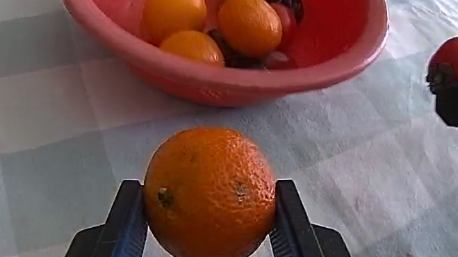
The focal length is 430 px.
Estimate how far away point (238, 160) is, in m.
0.106
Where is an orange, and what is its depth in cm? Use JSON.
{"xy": [210, 195], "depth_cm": 9.8}
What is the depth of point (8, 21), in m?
0.257
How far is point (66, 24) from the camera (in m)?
0.262
